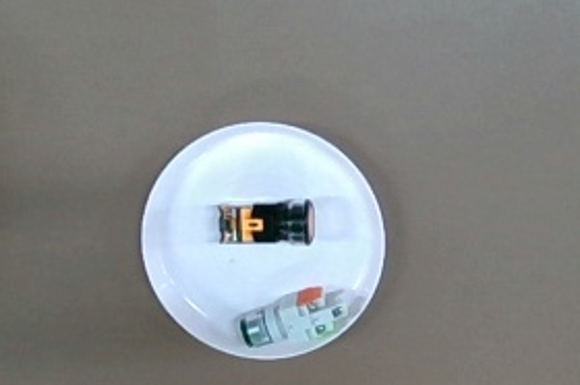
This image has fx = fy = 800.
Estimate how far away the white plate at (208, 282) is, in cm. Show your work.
True size ≈ 18.5 cm
Opposite edges: (141, 241), (384, 241)
Size in the image = 384 - 141 = 243 px
Distance = focal length × true size / size in the image = 800 × 18.5 / 243 = 60.9 cm
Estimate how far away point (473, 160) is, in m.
0.611
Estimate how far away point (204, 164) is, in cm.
60.3
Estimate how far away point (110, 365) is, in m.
0.655
